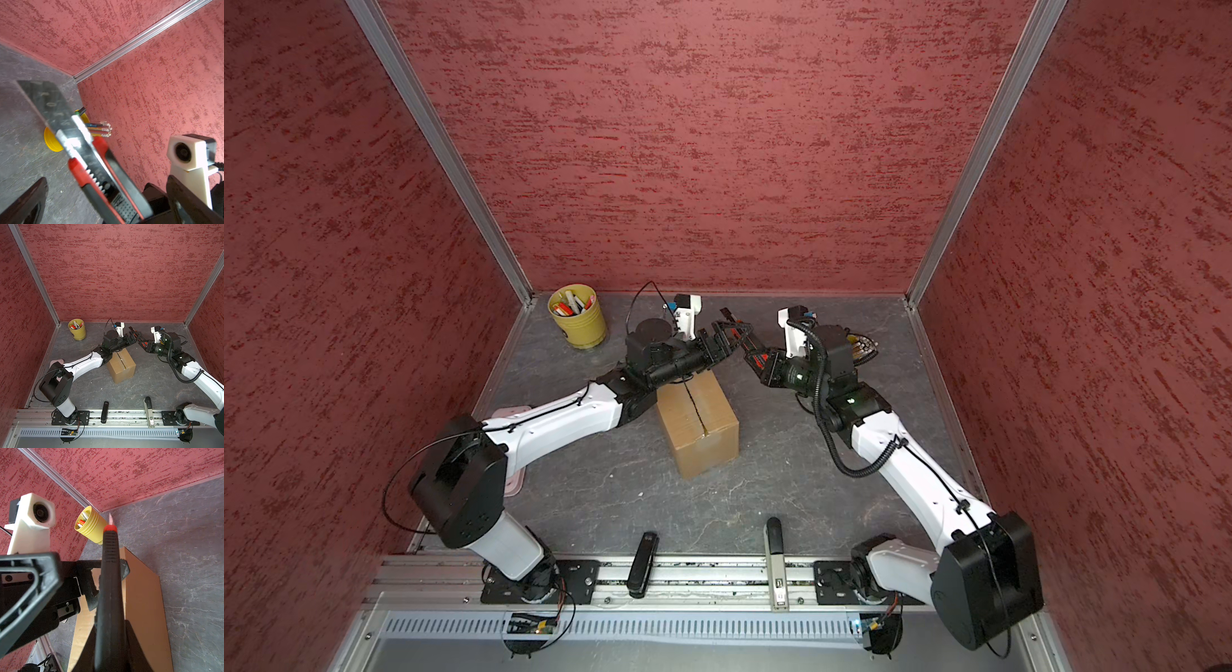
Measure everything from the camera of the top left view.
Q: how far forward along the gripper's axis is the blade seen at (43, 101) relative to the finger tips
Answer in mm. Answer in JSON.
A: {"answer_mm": 6}
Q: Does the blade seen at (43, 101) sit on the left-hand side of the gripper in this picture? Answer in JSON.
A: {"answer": true}
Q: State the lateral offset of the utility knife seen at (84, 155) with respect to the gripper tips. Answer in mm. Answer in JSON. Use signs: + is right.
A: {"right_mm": -14}
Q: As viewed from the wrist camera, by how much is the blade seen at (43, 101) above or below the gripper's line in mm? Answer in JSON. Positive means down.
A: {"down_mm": -60}
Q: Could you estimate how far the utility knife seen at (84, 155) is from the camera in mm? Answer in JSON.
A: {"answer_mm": 85}
